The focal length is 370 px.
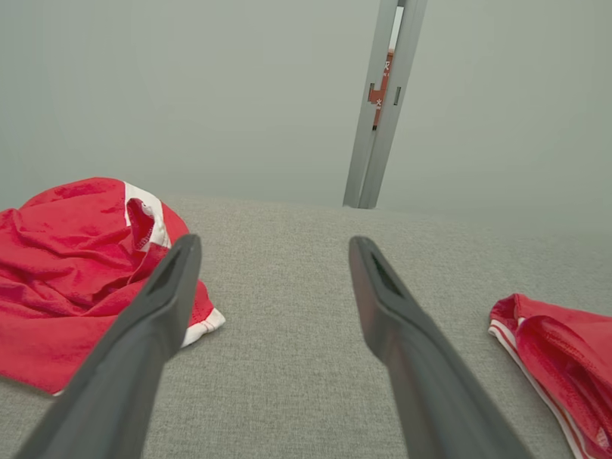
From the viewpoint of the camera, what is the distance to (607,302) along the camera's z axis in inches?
14.97

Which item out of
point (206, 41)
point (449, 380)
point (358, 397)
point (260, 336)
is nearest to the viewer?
point (449, 380)

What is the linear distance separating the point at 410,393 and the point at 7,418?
0.242 metres

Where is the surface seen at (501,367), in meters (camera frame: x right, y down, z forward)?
(0.141, 0.101, 0.283)

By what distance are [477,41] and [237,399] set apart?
0.759 metres

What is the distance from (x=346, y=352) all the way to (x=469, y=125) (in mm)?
671

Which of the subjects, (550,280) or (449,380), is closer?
(449,380)

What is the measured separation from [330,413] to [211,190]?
64.2 cm

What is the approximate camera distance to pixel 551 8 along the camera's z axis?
0.699 metres

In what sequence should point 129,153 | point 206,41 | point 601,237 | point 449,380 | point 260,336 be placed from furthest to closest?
point 129,153
point 206,41
point 601,237
point 260,336
point 449,380

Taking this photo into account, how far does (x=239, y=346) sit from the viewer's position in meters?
0.263

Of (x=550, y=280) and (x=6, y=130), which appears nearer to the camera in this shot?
(x=550, y=280)

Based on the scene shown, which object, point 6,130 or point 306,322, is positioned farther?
point 6,130

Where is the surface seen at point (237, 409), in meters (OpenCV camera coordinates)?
(-0.042, 0.111, 0.223)

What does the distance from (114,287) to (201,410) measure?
0.365 ft

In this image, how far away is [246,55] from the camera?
0.684 meters

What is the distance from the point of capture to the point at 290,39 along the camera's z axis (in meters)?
0.681

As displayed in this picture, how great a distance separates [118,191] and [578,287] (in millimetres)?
482

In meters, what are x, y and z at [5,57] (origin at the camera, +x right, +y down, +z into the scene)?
(-0.575, -0.334, 0.632)

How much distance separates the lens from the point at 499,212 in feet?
2.923

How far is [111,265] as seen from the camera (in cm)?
28.9

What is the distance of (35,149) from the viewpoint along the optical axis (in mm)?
719

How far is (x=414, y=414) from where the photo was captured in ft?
0.225
